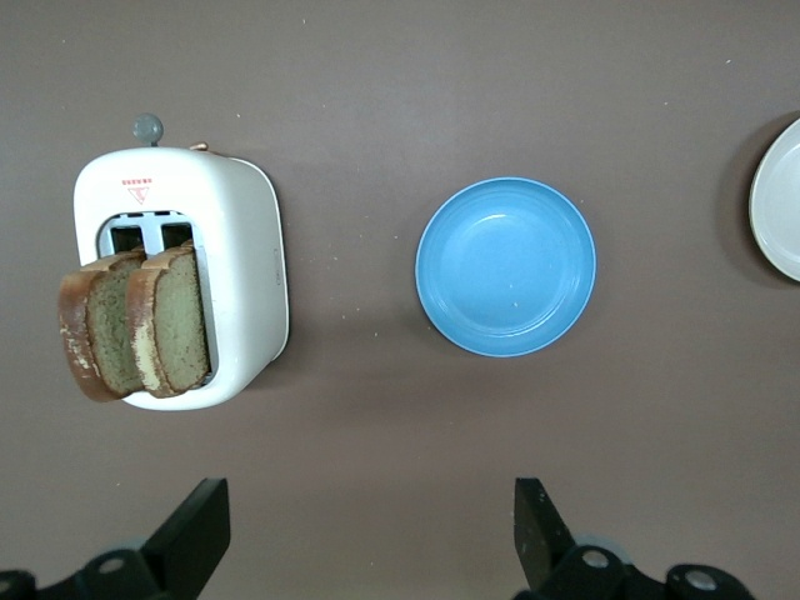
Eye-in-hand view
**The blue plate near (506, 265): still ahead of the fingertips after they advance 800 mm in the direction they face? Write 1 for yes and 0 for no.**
0

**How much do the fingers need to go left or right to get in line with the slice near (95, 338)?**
205 mm to the left

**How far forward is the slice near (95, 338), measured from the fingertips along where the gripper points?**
173 mm

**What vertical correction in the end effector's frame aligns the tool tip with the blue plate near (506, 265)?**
73 mm up

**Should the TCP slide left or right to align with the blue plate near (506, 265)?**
right

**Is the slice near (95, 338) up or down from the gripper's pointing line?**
up

